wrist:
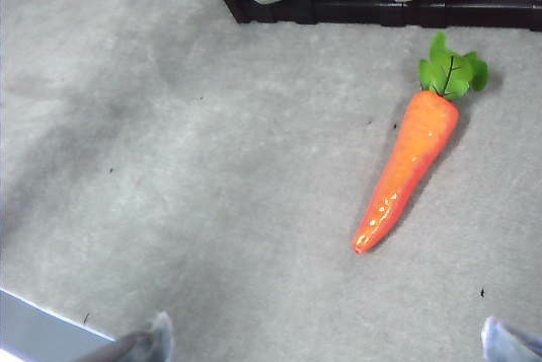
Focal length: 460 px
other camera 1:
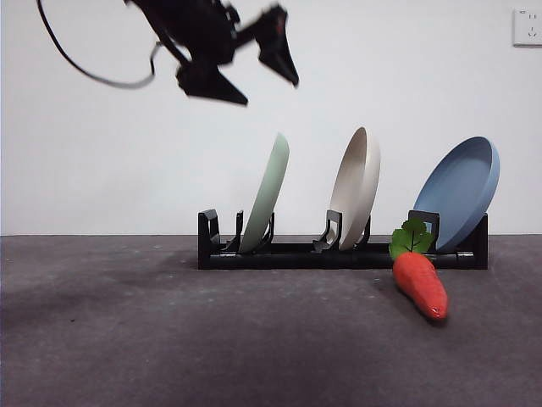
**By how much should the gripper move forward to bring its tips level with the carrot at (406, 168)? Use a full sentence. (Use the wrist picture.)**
The forward offset of the carrot at (406, 168) from the gripper's fingertips along the tool axis is 23.5 cm.

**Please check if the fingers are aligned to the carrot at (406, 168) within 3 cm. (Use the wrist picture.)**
no

